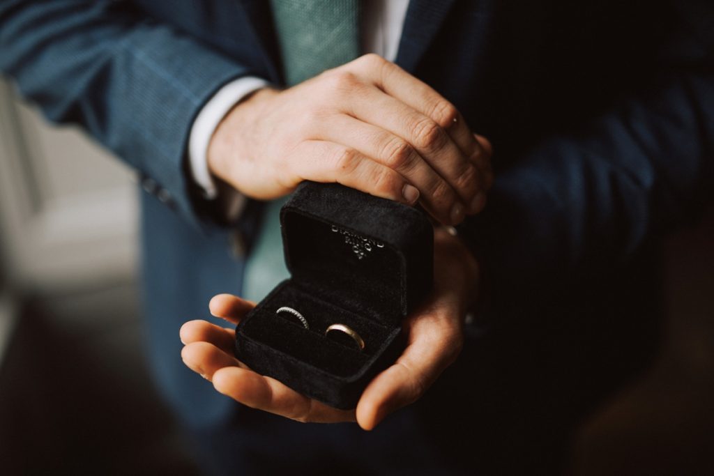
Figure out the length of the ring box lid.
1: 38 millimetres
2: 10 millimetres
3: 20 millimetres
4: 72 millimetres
4
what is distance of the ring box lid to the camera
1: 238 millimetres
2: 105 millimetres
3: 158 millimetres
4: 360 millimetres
4
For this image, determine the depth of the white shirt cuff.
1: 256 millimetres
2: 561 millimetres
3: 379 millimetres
3
